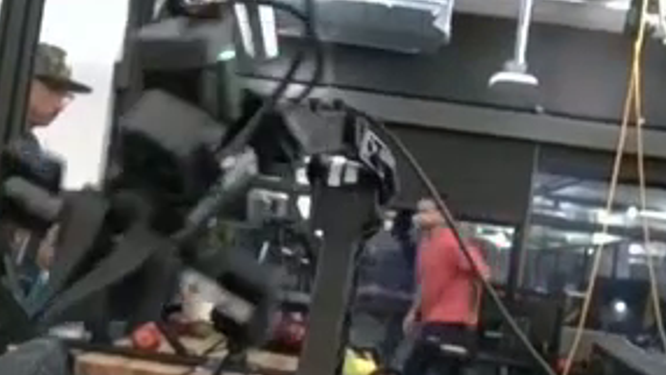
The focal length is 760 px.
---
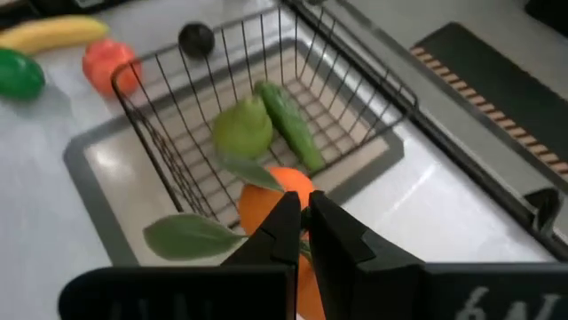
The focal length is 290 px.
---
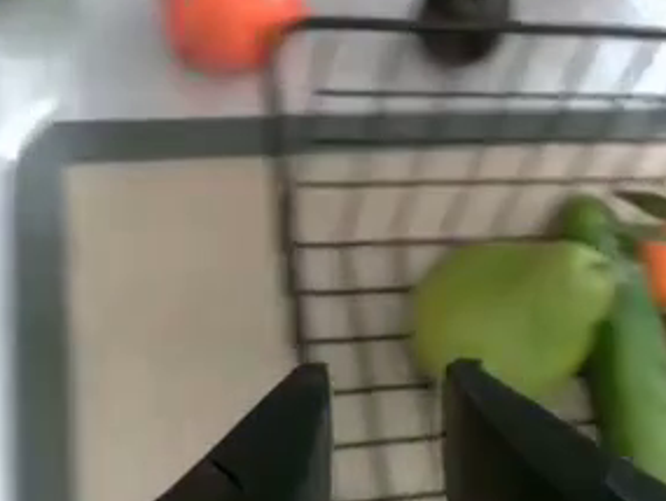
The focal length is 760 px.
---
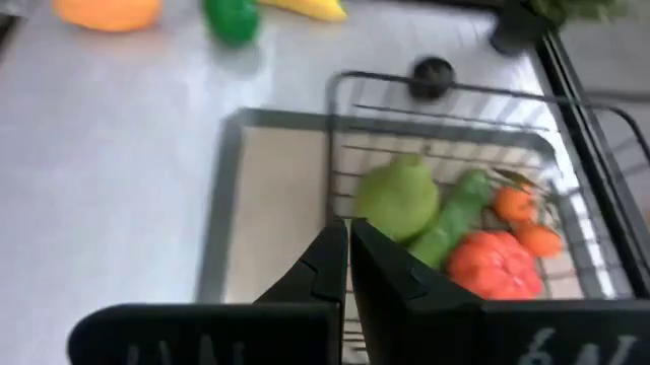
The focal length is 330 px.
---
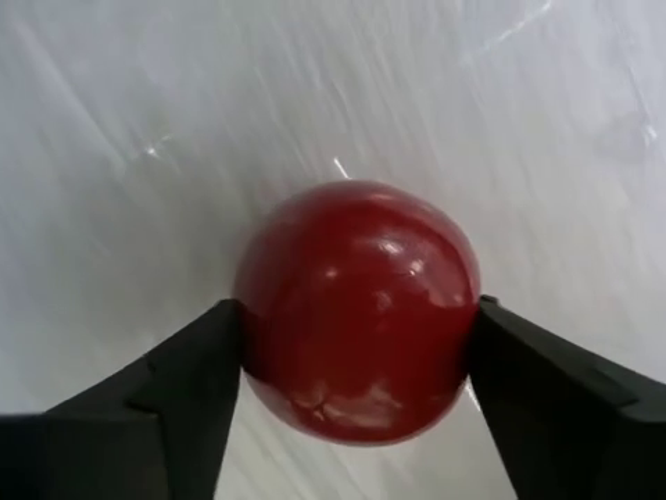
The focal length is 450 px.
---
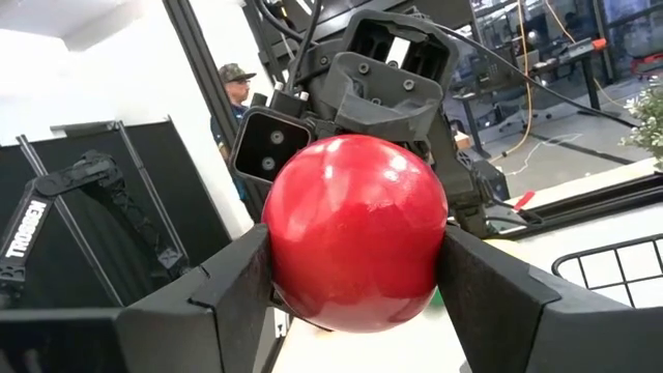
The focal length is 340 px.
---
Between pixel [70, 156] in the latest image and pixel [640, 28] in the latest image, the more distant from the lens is pixel [640, 28] in the latest image.
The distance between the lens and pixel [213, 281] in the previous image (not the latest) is fourteen centimetres.
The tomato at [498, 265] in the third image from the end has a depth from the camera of twenty-nine centimetres.
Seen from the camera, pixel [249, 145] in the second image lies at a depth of thirty-seven centimetres.
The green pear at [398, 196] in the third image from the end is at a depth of twenty-nine centimetres.
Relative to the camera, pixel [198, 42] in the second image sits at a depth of forty-five centimetres.
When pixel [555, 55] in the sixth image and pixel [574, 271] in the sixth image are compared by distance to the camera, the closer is pixel [574, 271] in the sixth image.
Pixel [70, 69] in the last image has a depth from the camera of three hundred fifty-nine centimetres.
